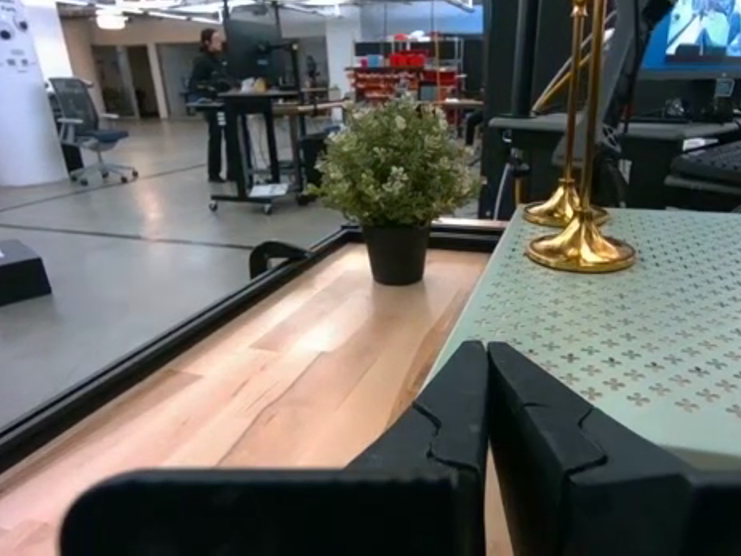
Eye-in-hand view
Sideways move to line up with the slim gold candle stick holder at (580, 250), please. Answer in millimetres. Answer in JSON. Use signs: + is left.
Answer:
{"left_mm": -72}
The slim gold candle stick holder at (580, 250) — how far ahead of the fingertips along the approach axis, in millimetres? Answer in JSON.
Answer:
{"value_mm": 196}
